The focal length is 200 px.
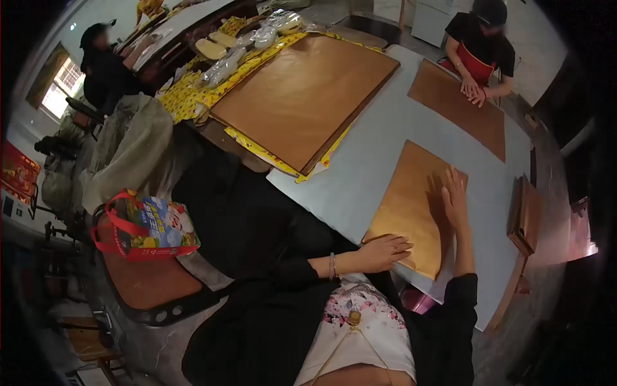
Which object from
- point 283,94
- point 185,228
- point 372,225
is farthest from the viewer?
point 283,94

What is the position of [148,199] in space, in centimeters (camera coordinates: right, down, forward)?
(-48.1, 1.0, 47.6)

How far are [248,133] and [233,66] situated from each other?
0.385 m

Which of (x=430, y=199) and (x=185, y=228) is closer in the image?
(x=430, y=199)

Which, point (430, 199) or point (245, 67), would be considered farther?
point (245, 67)

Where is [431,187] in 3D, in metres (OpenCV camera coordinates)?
(0.380, -0.028, 0.493)

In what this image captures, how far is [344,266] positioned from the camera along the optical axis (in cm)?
40.9

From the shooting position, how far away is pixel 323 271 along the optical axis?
1.331ft

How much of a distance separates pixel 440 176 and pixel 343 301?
0.490 meters

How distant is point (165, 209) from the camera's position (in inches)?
20.63

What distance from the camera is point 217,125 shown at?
66.9 centimetres

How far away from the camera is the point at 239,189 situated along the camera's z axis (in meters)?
0.627

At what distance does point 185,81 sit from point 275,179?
905 millimetres

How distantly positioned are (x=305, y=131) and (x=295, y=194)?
0.658 feet

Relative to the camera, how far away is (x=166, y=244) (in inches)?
18.28

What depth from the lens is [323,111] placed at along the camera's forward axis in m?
0.591

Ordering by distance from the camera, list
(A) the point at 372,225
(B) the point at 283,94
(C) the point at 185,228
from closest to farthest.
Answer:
(A) the point at 372,225
(C) the point at 185,228
(B) the point at 283,94

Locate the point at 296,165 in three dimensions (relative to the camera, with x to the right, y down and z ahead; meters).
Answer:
(-0.017, -0.087, 0.554)

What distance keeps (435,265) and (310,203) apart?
0.401m

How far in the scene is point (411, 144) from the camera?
537 mm

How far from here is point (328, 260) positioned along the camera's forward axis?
0.412 meters

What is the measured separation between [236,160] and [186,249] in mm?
344

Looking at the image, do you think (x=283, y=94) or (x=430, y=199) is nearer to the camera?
(x=430, y=199)
